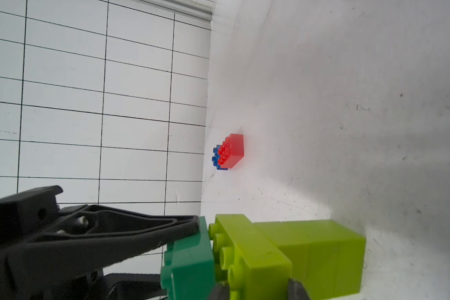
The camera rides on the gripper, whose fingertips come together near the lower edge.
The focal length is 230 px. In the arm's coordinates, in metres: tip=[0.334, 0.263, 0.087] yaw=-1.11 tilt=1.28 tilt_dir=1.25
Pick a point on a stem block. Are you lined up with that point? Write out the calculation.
Stem block: pixel (325, 257)
Going straight down, the gripper lands at: (258, 295)
Offset right in the image ~ -0.012 m, after correcting for the viewing angle (in raw pixels, the point is right of the landing spot)
Offset up in the image ~ 0.012 m
Image right, in the arm's axes = (cos(yaw), sin(yaw)) = (cos(-1.11), sin(-1.11)) = (0.445, -0.896)
Image up, in the arm's axes = (-sin(yaw), cos(yaw)) = (0.896, 0.445)
Move = offset right * image right + offset up * image up = -0.012 * (0.445, -0.896) + 0.012 * (0.896, 0.445) = (0.005, 0.016) m
Target = tip + move = (0.334, 0.263) + (0.005, 0.016) = (0.339, 0.279) m
Distance to move = sqrt(0.005**2 + 0.016**2) = 0.017 m
Lined up (within 0.02 m)? 0.017 < 0.02, so yes
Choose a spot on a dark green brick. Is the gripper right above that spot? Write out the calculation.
Dark green brick: pixel (188, 272)
Going straight down, the gripper lands at: (258, 295)
Offset right in the image ~ -0.021 m
Offset up in the image ~ 0.007 m
Image right, in the arm's axes = (cos(yaw), sin(yaw)) = (cos(-1.11), sin(-1.11)) = (0.445, -0.896)
Image up, in the arm's axes = (-sin(yaw), cos(yaw)) = (0.896, 0.445)
Move = offset right * image right + offset up * image up = -0.021 * (0.445, -0.896) + 0.007 * (0.896, 0.445) = (-0.003, 0.022) m
Target = tip + move = (0.334, 0.263) + (-0.003, 0.022) = (0.331, 0.285) m
Distance to move = sqrt((-0.003)**2 + 0.022**2) = 0.022 m
Lined up (within 0.02 m)? 0.022 >= 0.02, so no
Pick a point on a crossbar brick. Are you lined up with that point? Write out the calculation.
Crossbar brick: pixel (258, 278)
Going straight down, the gripper lands at: (258, 295)
Offset right in the image ~ 0.007 m
Offset up in the image ~ 0.008 m
Image right, in the arm's axes = (cos(yaw), sin(yaw)) = (cos(-1.11), sin(-1.11)) = (0.445, -0.896)
Image up, in the arm's axes = (-sin(yaw), cos(yaw)) = (0.896, 0.445)
Move = offset right * image right + offset up * image up = 0.007 * (0.445, -0.896) + 0.008 * (0.896, 0.445) = (0.010, -0.003) m
Target = tip + move = (0.334, 0.263) + (0.010, -0.003) = (0.344, 0.260) m
Distance to move = sqrt(0.010**2 + (-0.003)**2) = 0.010 m
Lined up (within 0.02 m)? 0.010 < 0.02, so yes
